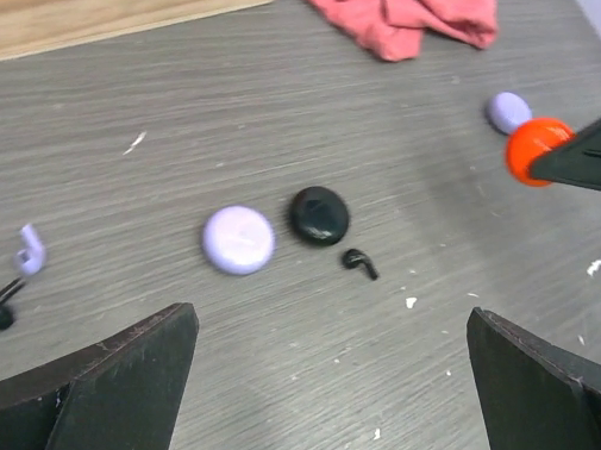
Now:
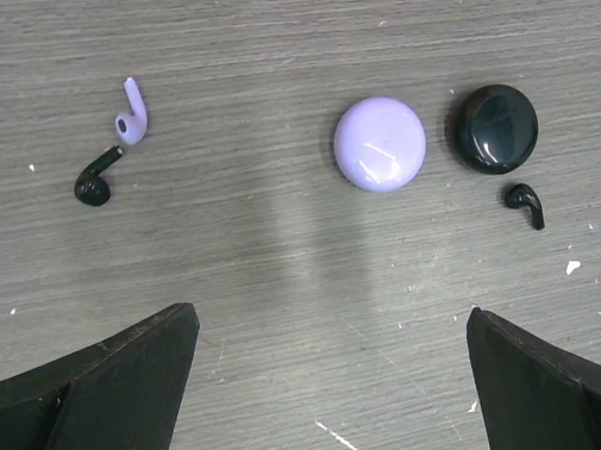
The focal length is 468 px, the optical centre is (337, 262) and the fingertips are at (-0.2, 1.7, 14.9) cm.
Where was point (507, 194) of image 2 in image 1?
[344, 258]
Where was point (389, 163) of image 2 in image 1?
[249, 248]
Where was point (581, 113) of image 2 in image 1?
[376, 199]
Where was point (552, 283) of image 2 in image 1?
[401, 317]
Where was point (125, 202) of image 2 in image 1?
[28, 324]
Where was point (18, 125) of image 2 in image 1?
out of view
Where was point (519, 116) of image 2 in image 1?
[333, 202]
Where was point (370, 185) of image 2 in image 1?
[239, 267]
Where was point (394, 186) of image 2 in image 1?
[258, 266]
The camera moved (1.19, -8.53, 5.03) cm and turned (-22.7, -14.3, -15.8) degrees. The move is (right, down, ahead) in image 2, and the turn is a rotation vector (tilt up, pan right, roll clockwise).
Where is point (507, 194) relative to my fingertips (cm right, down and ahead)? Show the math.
In image 1: (344, 258)
Lens distortion: small
With the camera's turn undone = (344, 258) rotated by (22.7, 14.3, 15.8) degrees = (499, 79)
Disparity in y = 79 - 194 = -115 px
Pixels from centre = 79 - 262 = -183 px
Depth = (focal length · move down - pixels from centre · move ahead) / disparity = (468 · (-8.53) - (-183) · 5.03) / (-115) = (-3992.04 - (-920.49)) / (-115) = -3071.55 / (-115) = 26.7 cm
Right of the camera = (x - centre x) · depth / focal length = (507 - 337) · 26.7 / 468 = 9.7 cm
Down from the camera = (y - centre y) · depth / focal length = (194 - 262) · 26.7 / 468 = -3.9 cm
From the fingertips = (right, down, depth) - fingertips = (9.7, -3.9, 26.7) - (-0.2, 1.7, 14.9) = (9.9, -5.6, 11.8) cm
Is that point where the fingertips would close? no
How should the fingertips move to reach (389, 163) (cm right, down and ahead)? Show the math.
In image 1: (249, 248)
Lens distortion: small
With the camera's turn undone = (249, 248) rotated by (22.7, 14.3, 15.8) degrees = (399, 43)
Disparity in y = 43 - 163 = -120 px
Pixels from centre = 43 - 262 = -219 px
Depth = (focal length · move down - pixels from centre · move ahead) / disparity = (468 · (-8.53) - (-219) · 5.03) / (-120) = (-3992.04 - (-1101.57)) / (-120) = -2890.47 / (-120) = 24.1 cm
Right of the camera = (x - centre x) · depth / focal length = (389 - 337) · 24.1 / 468 = 2.7 cm
Down from the camera = (y - centre y) · depth / focal length = (163 - 262) · 24.1 / 468 = -5.1 cm
From the fingertips = (right, down, depth) - fingertips = (2.7, -5.1, 24.1) - (-0.2, 1.7, 14.9) = (2.9, -6.8, 9.2) cm
Is that point where the fingertips would close? no
